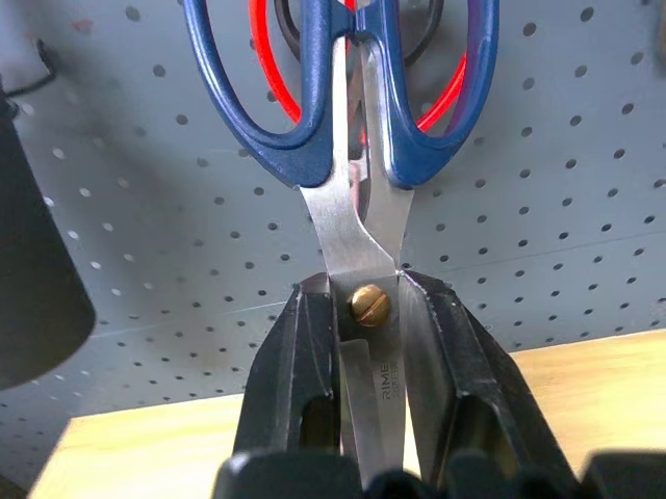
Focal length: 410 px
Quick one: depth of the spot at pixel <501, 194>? 0.230 meters.
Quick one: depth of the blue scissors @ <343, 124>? 0.094 meters.
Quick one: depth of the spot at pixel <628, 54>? 0.182 meters.
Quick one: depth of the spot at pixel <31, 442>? 0.427 meters.
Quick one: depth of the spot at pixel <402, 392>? 0.104 meters.
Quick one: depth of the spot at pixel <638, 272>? 0.257 meters.
